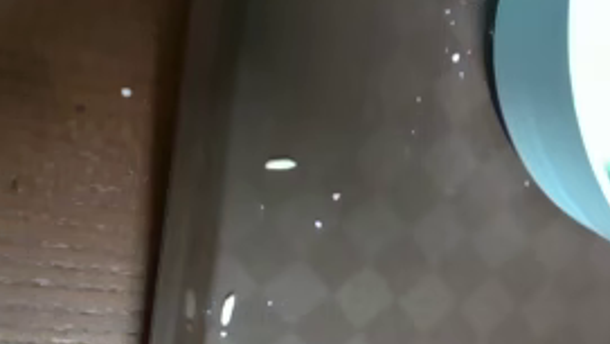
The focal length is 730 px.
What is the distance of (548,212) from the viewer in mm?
193

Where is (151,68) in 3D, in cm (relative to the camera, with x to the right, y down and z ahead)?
(-3.4, -2.2, 16.1)

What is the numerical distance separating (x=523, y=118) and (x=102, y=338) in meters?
0.107

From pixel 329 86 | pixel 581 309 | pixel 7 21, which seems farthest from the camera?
pixel 581 309

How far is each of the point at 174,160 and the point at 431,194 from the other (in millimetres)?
64

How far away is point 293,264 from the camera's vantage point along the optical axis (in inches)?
6.75

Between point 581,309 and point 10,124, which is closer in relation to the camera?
point 10,124

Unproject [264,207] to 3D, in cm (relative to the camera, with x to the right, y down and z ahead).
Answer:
(-1.0, 0.9, 16.8)

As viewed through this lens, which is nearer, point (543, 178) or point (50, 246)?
point (50, 246)

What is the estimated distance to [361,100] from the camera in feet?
0.573

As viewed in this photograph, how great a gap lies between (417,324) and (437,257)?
18mm

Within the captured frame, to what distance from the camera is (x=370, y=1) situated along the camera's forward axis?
174 mm

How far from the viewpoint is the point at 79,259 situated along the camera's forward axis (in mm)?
158

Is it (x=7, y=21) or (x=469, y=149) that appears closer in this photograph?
(x=7, y=21)

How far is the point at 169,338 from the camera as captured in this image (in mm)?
163

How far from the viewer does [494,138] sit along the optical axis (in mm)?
187

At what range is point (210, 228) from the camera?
0.165 metres

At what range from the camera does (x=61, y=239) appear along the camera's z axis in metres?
0.156

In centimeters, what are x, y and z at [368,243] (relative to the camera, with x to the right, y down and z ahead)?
(1.5, 1.8, 17.7)

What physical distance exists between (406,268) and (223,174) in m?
0.052

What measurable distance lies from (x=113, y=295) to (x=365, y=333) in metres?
0.062

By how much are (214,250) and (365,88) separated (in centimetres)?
5.2

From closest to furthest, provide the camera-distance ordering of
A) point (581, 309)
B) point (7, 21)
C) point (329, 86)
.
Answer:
point (7, 21) → point (329, 86) → point (581, 309)
